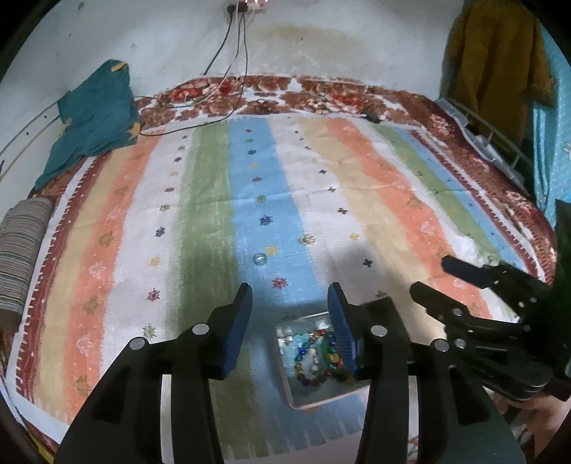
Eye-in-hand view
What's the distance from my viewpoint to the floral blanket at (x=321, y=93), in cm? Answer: 77.8 cm
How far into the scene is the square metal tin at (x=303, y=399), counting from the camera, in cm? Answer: 19.8 cm
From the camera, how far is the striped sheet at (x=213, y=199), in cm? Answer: 39.5 cm
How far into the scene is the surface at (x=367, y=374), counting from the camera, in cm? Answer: 6.5 cm
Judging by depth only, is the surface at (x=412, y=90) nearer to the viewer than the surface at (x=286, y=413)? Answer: No
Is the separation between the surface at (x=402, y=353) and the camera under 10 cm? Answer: Yes
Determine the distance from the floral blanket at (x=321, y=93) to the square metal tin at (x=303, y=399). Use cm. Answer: 98.3 cm
